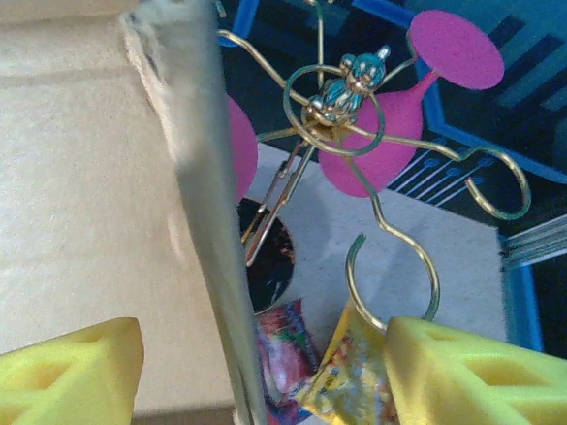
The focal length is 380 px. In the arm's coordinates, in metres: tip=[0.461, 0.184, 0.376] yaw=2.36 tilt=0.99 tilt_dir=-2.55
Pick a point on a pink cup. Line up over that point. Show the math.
Pink cup: pixel (456, 47)
Going straight down, the gripper lands at: (167, 387)
Offset right in the image ≈ 0.161 m
Offset up in the image ≈ 0.209 m
Image right, in the arm's axes = (cos(yaw), sin(yaw)) = (cos(2.36), sin(2.36)) = (-0.710, 0.704)
Image up, in the arm's axes = (-sin(yaw), cos(yaw)) = (-0.704, -0.710)
Move = offset right × image right + offset up × image up = 0.161 × (-0.710, 0.704) + 0.209 × (-0.704, -0.710) = (-0.261, -0.035) m
Target = tip + move = (0.461, 0.184) + (-0.261, -0.035) = (0.200, 0.149) m
Length of the move = √((-0.261)² + (-0.035)²) = 0.263 m
Already lined up (within 0.02 m)? 0.263 ≥ 0.02, so no
